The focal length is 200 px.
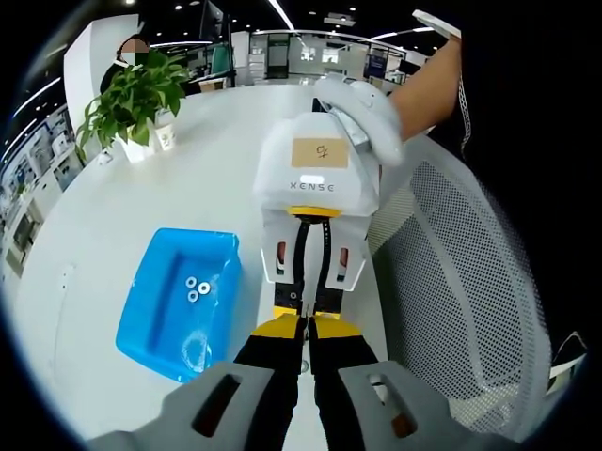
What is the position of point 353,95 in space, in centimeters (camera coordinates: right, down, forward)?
(2.4, -6.5, 8.0)

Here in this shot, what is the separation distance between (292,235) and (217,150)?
420 millimetres

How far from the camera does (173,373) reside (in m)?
0.110

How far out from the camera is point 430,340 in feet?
0.533

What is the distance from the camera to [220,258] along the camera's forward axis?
236 mm

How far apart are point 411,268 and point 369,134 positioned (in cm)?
21.4

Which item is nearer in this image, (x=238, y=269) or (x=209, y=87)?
(x=238, y=269)

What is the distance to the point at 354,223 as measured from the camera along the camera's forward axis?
0.477ft

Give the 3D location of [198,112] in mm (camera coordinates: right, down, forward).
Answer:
(-519, -559, 749)

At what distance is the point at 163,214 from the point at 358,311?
1.158ft

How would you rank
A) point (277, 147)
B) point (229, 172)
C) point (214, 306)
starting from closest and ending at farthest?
point (277, 147) < point (214, 306) < point (229, 172)

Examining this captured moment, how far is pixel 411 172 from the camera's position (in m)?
0.269

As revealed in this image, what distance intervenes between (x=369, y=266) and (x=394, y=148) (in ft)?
0.645

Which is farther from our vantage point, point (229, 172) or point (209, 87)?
point (209, 87)

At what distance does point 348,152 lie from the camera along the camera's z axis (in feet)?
0.277

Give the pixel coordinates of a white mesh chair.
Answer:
[470, 283]

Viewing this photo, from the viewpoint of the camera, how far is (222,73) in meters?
1.138

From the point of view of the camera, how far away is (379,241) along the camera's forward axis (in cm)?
31.3
